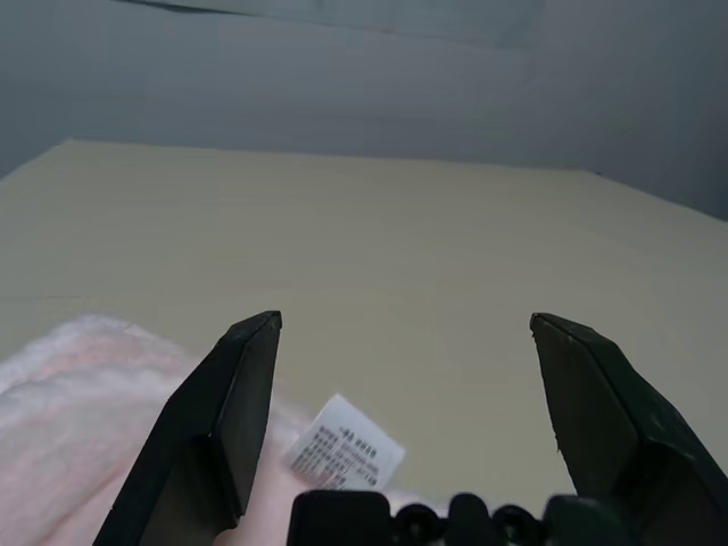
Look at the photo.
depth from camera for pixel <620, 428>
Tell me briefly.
About 7.7 cm.
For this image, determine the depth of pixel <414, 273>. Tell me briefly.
I'd estimate 46.5 cm.
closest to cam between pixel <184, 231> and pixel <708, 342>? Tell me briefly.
pixel <708, 342>
